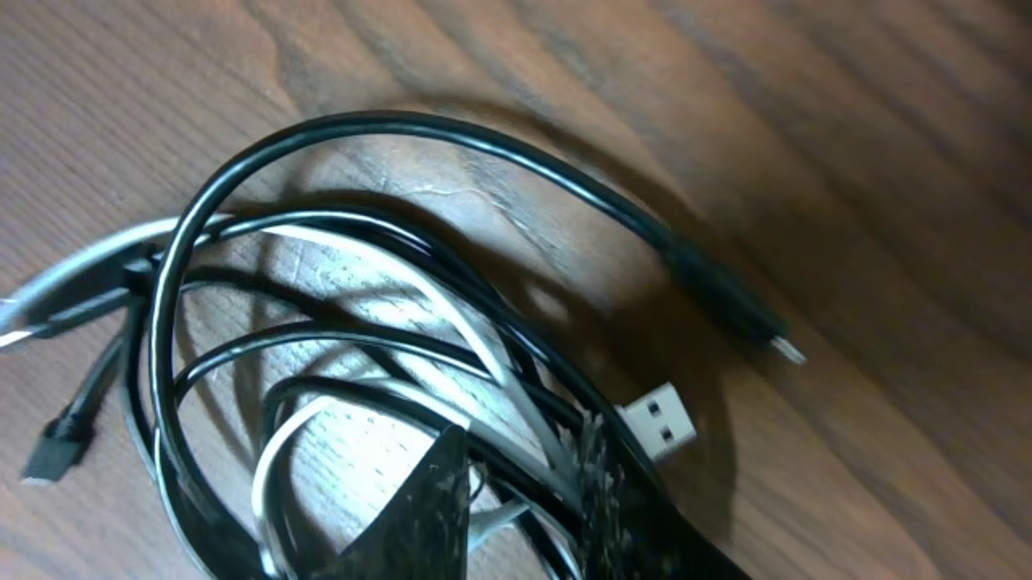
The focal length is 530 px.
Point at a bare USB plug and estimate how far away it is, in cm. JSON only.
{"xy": [661, 421], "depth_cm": 10.4}
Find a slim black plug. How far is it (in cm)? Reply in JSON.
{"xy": [734, 314], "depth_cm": 10.1}
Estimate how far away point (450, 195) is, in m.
0.11
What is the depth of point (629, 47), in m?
0.10
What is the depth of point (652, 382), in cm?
11.2
